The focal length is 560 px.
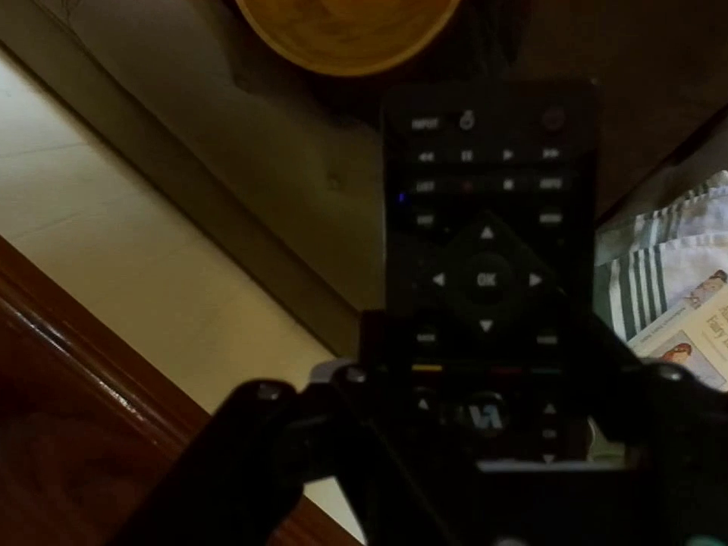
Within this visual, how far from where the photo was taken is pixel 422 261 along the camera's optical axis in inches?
5.71

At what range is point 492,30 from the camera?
2.369 feet

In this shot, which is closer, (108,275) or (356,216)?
(108,275)

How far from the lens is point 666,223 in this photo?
681 millimetres

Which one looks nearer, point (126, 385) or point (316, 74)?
point (126, 385)

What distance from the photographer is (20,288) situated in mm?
338

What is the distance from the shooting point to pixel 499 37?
742mm

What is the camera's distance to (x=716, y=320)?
1.982 feet

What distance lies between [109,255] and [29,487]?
0.789ft

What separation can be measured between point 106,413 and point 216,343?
0.788 ft

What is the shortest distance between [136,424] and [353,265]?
39.7cm

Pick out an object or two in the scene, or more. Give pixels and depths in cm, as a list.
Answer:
- remote (487, 251): 14.3 cm

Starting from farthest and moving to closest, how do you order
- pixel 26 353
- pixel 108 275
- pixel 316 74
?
pixel 316 74 → pixel 108 275 → pixel 26 353

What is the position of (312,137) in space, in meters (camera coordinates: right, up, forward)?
(-0.064, 0.170, 0.700)

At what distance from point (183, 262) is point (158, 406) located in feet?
1.029

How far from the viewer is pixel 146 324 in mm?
528

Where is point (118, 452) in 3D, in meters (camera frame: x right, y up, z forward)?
(-0.156, -0.114, 0.358)

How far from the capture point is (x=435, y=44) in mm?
678
